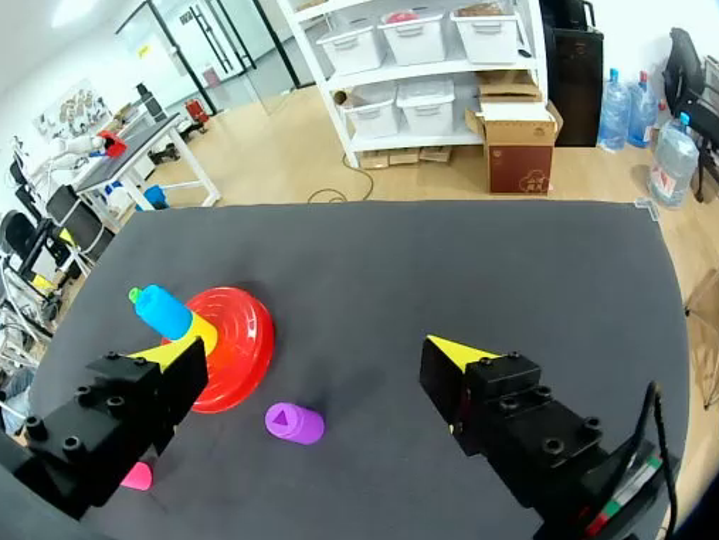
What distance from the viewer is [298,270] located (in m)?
0.389

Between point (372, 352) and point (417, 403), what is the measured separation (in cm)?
7.2

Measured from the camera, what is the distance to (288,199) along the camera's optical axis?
1851 mm

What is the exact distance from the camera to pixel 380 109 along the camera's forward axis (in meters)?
1.480

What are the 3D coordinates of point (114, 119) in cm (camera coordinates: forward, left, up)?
(298.9, 370.5, 222.5)

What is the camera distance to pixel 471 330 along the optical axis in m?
0.279

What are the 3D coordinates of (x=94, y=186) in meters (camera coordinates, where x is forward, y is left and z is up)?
(1.388, 1.792, 0.525)

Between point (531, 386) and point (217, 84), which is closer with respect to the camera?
point (531, 386)

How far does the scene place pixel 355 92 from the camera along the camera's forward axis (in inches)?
58.58

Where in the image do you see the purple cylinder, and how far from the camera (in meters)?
[294,424], 0.219 meters

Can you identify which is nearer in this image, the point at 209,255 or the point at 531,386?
the point at 531,386

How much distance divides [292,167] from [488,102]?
57.49 inches

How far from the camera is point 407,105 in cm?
138.4

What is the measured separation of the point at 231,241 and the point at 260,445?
1.086 ft

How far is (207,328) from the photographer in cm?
31.4

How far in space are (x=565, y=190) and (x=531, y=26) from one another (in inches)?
32.26

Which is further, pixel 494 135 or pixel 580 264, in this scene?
pixel 494 135

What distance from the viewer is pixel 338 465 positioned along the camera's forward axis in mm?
234
